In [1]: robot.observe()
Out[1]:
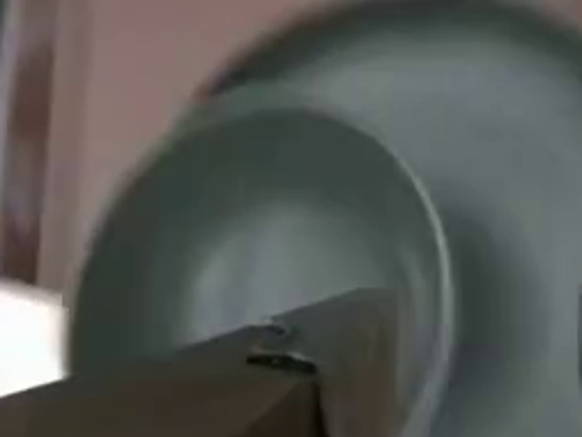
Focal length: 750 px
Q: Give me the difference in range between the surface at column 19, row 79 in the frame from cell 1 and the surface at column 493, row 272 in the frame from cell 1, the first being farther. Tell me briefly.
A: 0.141 m, approximately.
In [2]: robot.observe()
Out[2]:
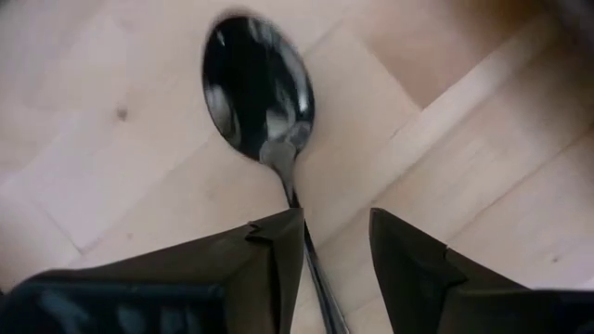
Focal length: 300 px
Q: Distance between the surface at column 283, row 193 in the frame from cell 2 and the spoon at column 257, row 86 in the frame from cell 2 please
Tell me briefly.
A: Straight line: 0.038 m.
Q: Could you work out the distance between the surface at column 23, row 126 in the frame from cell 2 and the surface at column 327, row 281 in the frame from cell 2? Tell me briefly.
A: I get 0.120 m.
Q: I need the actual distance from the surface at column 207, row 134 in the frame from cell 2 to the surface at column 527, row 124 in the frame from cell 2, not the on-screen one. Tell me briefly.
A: 0.113 m
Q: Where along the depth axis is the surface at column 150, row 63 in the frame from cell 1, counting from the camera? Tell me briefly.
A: 0.416 m, roughly.
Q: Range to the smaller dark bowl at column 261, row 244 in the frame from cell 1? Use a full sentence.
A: The camera is 0.313 m from the smaller dark bowl at column 261, row 244 in the frame from cell 1.
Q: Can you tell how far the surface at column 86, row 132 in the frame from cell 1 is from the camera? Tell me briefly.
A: Approximately 0.422 m.
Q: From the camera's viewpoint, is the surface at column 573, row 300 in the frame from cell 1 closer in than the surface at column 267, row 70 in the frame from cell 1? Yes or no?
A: Yes.
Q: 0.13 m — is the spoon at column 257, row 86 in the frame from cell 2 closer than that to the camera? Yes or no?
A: Yes.
